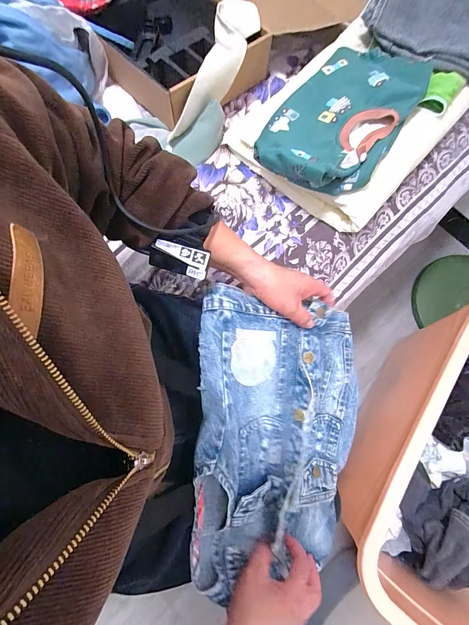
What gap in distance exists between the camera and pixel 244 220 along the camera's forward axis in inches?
22.42

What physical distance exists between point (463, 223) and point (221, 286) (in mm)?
1150

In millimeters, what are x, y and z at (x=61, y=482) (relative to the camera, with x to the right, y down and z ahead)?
(-95, 93, 164)

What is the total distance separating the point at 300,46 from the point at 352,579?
4.242 feet

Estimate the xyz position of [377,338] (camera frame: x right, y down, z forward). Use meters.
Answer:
(0.512, 0.092, 1.065)

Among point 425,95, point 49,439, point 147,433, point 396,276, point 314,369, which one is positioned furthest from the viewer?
point 396,276

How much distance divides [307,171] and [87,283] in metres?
0.389

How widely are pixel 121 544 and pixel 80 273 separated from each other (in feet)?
0.571

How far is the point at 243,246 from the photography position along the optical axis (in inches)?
14.44

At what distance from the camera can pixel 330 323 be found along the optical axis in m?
0.462

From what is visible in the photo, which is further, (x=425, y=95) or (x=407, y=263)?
(x=407, y=263)

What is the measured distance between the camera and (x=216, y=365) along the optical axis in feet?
1.180

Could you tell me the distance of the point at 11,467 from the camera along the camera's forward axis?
0.150 meters

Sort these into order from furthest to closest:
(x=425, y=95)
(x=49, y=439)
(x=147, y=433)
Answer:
(x=425, y=95)
(x=147, y=433)
(x=49, y=439)

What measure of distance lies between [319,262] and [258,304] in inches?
7.71

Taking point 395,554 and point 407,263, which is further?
point 407,263

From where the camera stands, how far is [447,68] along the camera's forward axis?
543 millimetres

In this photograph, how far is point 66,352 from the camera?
0.596 feet

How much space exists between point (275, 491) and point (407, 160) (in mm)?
585

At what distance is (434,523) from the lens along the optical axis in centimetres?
75.1

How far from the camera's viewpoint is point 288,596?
0.334m

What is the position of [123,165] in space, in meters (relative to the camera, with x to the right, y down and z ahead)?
(-0.111, -0.148, 0.299)

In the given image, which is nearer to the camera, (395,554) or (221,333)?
(221,333)
